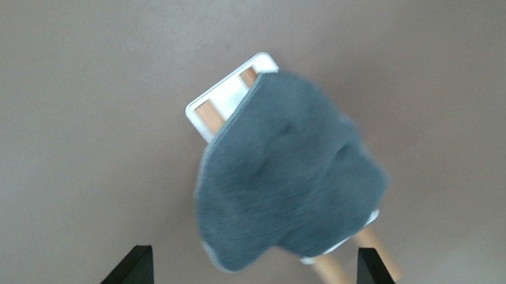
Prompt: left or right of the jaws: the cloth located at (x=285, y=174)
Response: Right, I think.

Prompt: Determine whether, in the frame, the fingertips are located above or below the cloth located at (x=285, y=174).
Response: The fingertips appear below the cloth located at (x=285, y=174) in the frame.

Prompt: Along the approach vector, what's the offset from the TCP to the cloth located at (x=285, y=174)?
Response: 10.3 cm in the pointing direction.

